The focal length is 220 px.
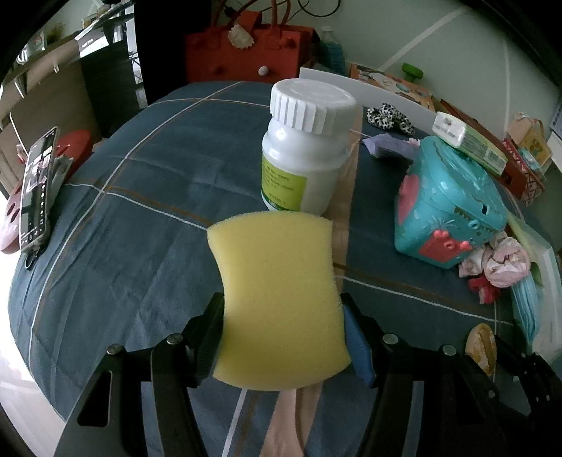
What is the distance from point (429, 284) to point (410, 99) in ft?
1.592

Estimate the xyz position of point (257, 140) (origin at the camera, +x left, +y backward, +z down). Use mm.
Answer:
(24, -219, -111)

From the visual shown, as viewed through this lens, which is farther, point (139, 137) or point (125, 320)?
point (139, 137)

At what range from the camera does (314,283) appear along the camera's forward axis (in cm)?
10.7

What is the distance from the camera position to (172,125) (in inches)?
9.00

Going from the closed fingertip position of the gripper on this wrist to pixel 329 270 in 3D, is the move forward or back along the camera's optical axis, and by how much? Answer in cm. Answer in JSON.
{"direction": "back", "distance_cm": 1.8}

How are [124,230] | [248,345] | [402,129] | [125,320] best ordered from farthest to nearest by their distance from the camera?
[402,129] → [124,230] → [125,320] → [248,345]

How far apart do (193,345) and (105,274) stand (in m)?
0.125

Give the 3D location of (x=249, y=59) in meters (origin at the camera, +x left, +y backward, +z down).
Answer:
(0.069, -0.358, -0.414)

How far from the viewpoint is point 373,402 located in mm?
102

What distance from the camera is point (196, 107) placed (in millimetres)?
259

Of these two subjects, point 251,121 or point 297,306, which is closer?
point 297,306

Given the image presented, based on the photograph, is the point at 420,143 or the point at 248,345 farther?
the point at 420,143

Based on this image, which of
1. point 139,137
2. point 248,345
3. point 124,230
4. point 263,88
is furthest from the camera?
point 263,88

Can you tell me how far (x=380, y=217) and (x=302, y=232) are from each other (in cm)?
10.1

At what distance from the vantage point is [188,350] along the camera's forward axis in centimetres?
6.6

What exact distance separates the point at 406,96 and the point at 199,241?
56.3 cm

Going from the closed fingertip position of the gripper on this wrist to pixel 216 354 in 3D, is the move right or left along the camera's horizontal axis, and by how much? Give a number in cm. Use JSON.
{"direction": "left", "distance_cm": 2.9}

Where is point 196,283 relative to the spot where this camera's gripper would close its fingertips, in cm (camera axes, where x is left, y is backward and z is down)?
(5.6, -0.8, -0.7)

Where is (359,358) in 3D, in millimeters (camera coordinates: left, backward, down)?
(-32, -75, 47)

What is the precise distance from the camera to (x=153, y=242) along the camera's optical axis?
150 millimetres

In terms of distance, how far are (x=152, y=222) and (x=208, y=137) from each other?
0.119 meters

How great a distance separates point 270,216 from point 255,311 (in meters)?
0.057

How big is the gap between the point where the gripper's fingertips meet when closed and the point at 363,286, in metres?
0.063

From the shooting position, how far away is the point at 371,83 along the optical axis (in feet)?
1.272

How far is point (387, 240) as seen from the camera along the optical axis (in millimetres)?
171

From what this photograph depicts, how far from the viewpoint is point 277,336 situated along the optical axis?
0.298ft
